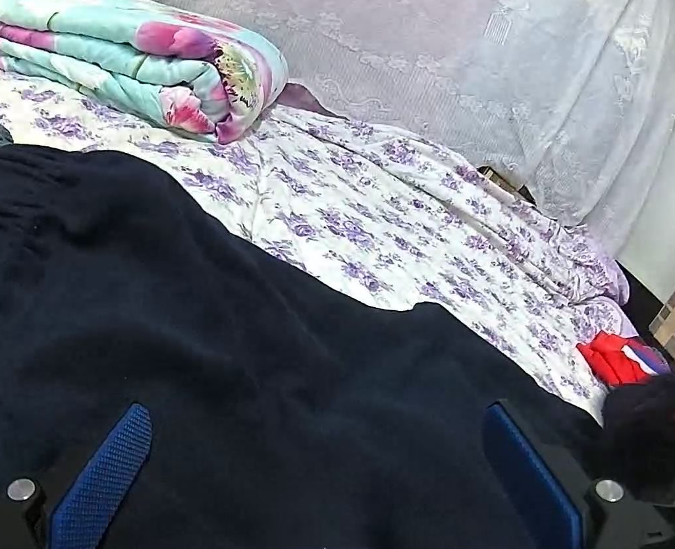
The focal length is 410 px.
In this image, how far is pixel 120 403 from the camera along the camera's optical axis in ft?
0.326

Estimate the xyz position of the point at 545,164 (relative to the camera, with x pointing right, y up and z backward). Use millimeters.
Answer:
(494, 263, -848)

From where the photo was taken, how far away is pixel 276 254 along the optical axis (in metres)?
0.306

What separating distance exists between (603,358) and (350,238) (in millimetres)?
448

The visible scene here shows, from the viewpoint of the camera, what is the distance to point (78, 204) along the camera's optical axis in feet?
0.404

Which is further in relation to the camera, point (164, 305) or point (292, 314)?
point (292, 314)

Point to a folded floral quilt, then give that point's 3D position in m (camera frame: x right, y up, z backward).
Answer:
[134,58], at (-0.220, 0.244, -0.363)

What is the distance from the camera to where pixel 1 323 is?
0.086 m

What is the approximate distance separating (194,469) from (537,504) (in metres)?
0.098

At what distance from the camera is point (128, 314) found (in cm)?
11.3

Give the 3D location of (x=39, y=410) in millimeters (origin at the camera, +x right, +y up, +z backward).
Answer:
(-78, -35, -81)

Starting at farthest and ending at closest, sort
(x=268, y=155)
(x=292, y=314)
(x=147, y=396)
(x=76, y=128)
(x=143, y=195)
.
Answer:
1. (x=268, y=155)
2. (x=76, y=128)
3. (x=292, y=314)
4. (x=143, y=195)
5. (x=147, y=396)

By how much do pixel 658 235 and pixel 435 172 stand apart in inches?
31.25

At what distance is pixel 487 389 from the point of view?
10.42 inches

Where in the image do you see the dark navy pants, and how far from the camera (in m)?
[214, 360], 0.127 m

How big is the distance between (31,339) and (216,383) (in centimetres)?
6.2

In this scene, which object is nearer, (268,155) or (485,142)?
(268,155)

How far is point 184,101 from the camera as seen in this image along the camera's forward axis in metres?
0.372

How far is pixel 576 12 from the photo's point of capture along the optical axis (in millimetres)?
692
